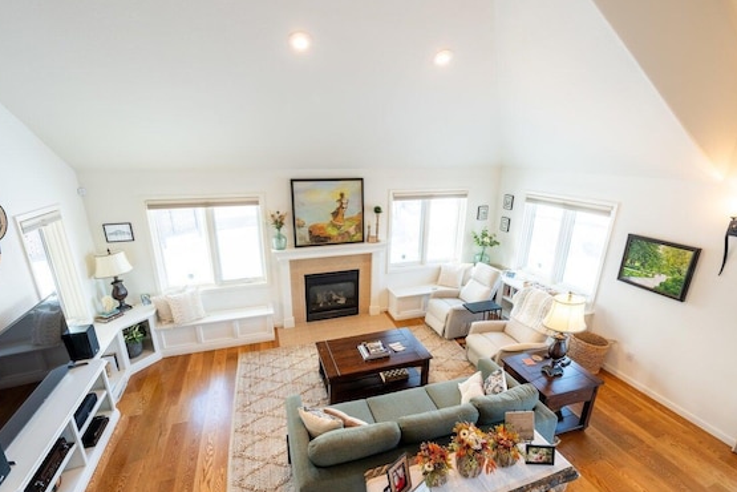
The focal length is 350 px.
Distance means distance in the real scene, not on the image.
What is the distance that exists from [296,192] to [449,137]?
2.35 m

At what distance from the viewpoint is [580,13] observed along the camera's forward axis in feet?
8.80

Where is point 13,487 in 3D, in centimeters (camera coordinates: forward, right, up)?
(213, -227, -155)

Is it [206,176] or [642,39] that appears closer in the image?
[642,39]

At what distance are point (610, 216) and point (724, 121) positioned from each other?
1.53 meters

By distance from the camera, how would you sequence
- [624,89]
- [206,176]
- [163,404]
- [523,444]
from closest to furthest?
1. [523,444]
2. [624,89]
3. [163,404]
4. [206,176]

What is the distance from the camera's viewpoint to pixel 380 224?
19.3ft

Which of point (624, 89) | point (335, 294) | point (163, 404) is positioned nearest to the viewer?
point (624, 89)

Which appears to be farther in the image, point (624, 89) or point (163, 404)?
point (163, 404)

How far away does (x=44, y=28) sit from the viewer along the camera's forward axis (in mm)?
2640

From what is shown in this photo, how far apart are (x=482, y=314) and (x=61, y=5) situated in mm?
5630

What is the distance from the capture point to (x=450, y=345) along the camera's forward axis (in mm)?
5175

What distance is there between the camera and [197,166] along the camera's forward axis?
4.73 metres

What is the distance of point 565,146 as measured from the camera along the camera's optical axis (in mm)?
4530

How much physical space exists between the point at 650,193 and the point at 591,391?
2.35m

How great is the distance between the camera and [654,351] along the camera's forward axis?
4.09 metres

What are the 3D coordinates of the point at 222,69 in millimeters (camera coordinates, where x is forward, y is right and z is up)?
(3284, -1357, 1626)

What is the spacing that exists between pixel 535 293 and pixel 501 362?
3.80 feet

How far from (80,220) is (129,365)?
6.35 ft

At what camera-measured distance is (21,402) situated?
2561 mm

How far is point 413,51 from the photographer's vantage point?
3465 mm

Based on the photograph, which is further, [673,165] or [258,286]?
[258,286]

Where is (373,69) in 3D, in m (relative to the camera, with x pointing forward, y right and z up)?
(3.61, 0.05, 1.78)
